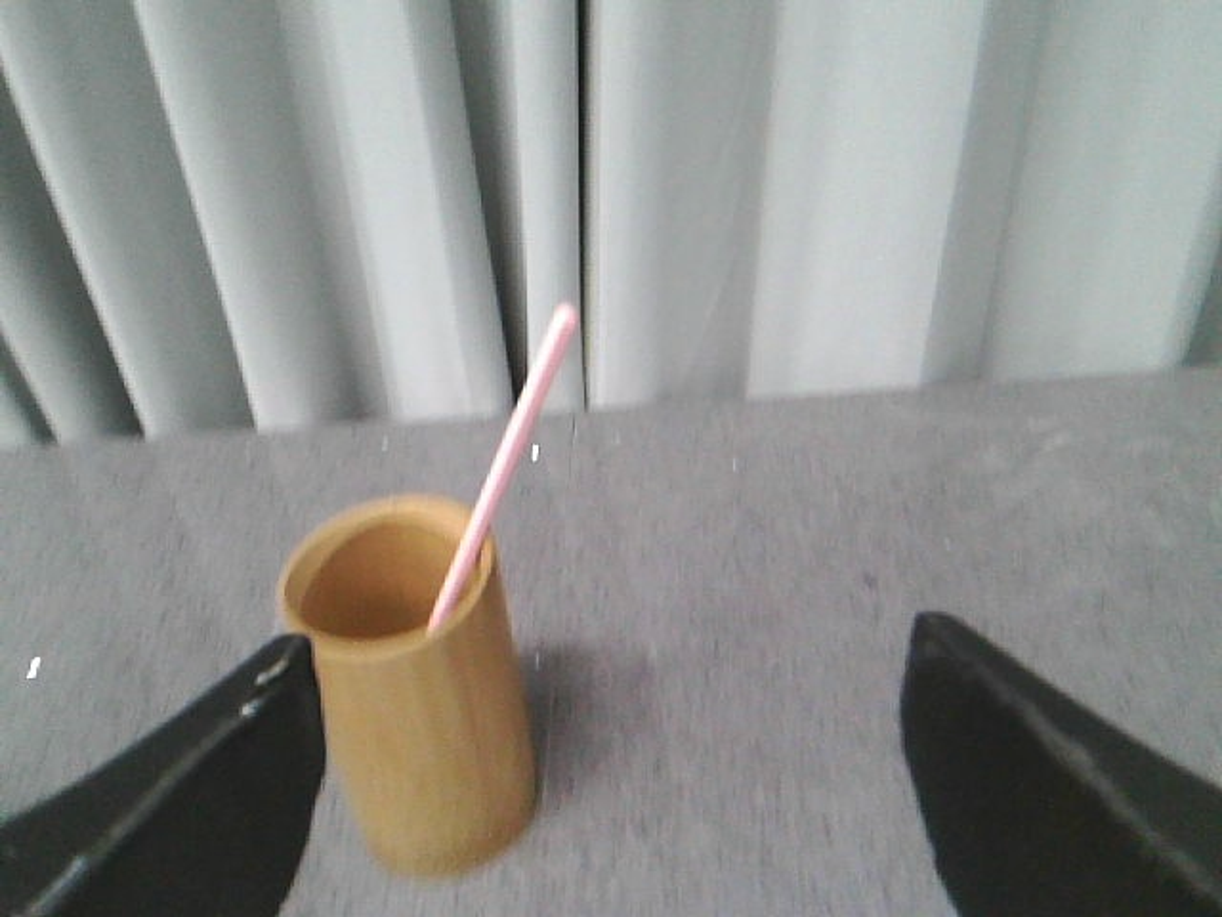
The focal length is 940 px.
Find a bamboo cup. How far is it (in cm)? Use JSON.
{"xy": [405, 690], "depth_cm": 31.5}
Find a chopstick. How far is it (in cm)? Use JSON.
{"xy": [501, 472], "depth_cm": 34.0}
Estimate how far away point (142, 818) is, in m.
0.074
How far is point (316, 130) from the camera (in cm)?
60.2
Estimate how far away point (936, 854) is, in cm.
10.6
